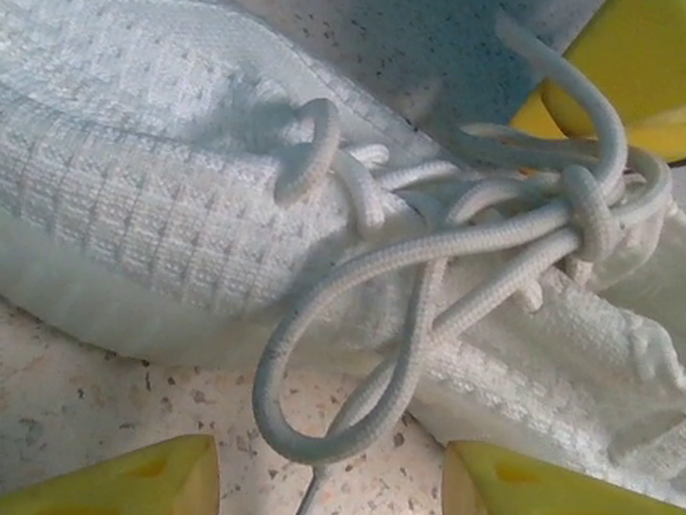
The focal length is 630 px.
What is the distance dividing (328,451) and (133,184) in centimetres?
5.6

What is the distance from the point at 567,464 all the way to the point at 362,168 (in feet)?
0.26

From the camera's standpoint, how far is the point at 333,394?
0.516 ft

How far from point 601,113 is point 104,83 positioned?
102 millimetres

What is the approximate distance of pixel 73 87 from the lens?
0.12 m

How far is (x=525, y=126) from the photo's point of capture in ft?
0.51

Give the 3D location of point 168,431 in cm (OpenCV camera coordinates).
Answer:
(-3.7, 3.7, 13.3)

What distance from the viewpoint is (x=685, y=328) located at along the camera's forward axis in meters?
0.15

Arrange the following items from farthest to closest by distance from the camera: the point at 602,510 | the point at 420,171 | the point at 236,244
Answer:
the point at 420,171, the point at 236,244, the point at 602,510

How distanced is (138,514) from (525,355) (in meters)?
0.09

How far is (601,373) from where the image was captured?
0.410 feet

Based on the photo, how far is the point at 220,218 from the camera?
111 millimetres

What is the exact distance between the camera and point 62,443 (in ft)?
0.40

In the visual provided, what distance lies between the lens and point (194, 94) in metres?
0.14

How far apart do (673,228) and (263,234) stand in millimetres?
92

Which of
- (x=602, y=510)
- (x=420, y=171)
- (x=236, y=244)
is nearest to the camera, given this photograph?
(x=602, y=510)

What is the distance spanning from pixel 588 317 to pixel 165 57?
0.10 metres

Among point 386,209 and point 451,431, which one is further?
point 451,431

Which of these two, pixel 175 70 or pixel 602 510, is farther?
pixel 175 70

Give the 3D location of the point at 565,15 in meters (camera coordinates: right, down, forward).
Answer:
(0.107, -0.116, 0.301)

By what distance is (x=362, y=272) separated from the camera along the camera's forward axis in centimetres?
11.1

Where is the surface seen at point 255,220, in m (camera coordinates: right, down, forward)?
(-0.016, -0.007, 0.114)
